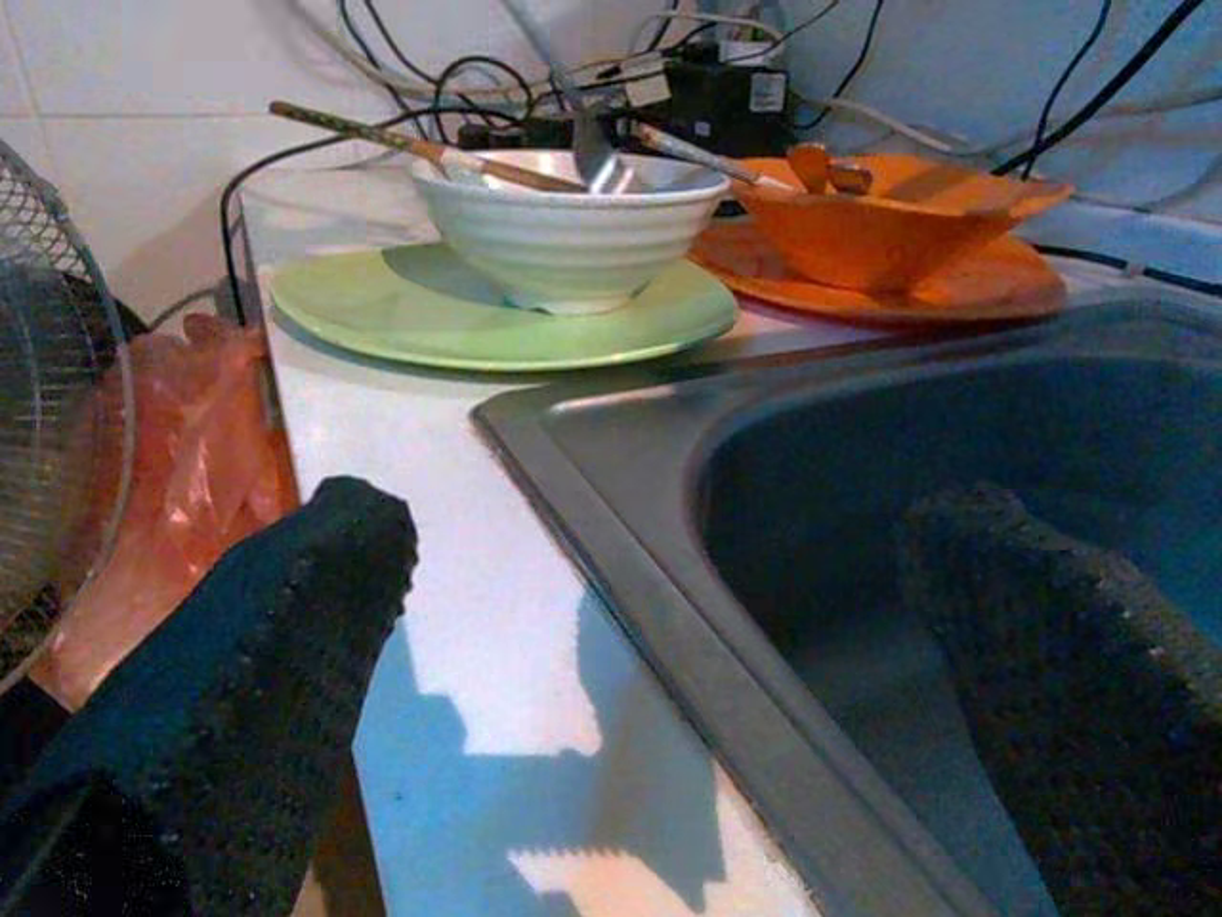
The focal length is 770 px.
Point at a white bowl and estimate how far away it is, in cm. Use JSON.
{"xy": [562, 253], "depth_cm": 34.5}
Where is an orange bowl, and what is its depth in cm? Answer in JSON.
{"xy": [909, 228], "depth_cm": 39.5}
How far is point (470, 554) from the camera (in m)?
0.22
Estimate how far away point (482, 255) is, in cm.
35.9
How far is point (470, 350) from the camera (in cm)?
34.7
